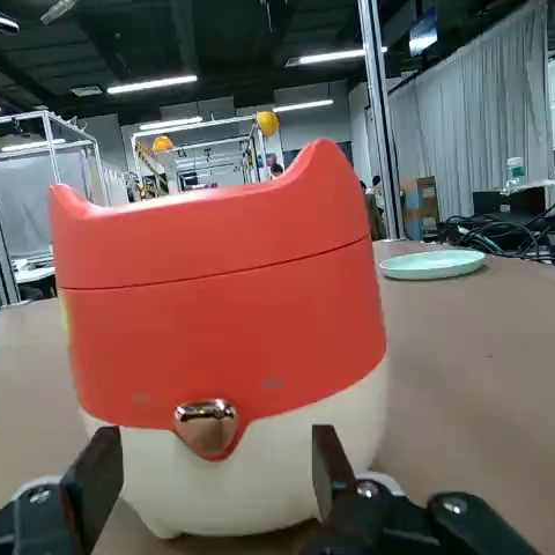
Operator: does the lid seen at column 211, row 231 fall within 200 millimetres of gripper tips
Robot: yes
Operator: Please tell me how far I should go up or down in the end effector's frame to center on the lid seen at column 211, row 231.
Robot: 70 millimetres up
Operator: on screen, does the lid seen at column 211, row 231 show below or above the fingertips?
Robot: above
